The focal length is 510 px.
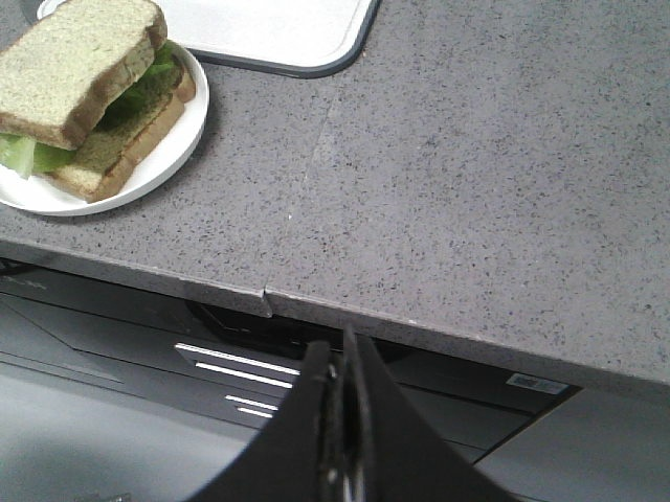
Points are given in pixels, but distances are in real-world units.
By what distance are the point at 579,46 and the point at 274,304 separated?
32.7cm

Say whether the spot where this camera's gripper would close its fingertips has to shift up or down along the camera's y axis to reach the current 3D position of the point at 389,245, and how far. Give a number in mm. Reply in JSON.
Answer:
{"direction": "up", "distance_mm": 28}

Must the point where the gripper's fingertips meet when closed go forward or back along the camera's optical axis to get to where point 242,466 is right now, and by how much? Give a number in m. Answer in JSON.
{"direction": "back", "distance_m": 0.048}

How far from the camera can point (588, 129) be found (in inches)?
15.10

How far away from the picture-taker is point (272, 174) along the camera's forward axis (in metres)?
0.378

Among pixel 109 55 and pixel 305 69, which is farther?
pixel 305 69

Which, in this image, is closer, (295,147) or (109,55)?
(109,55)

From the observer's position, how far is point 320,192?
36.7 cm

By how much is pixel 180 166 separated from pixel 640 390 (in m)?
0.329

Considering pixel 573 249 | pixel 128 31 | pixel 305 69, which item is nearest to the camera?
pixel 573 249

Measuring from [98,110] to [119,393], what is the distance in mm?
944

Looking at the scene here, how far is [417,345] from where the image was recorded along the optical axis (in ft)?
1.099

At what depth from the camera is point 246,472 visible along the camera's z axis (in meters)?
0.067

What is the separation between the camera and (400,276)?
0.331 m

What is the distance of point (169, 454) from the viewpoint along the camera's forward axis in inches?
41.51

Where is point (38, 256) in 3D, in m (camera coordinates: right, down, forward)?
(-0.211, 0.013, 0.374)

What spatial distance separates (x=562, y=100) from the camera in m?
0.399

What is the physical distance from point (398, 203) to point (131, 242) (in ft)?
0.609

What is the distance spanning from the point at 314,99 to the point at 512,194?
0.170m

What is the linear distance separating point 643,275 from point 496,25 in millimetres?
247

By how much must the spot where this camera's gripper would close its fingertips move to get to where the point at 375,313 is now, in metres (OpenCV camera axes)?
(0.024, 0.014, 0.202)

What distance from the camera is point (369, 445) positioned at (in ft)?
0.240

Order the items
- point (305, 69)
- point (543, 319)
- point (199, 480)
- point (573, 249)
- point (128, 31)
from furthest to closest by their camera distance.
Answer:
point (199, 480)
point (305, 69)
point (128, 31)
point (573, 249)
point (543, 319)

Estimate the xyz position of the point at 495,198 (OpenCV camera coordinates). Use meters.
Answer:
(0.113, -0.028, 0.357)

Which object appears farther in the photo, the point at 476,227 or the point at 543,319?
the point at 476,227

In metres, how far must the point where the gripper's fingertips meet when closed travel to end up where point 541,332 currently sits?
0.227

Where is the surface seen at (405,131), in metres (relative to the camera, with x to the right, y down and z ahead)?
(0.056, -0.082, 0.393)
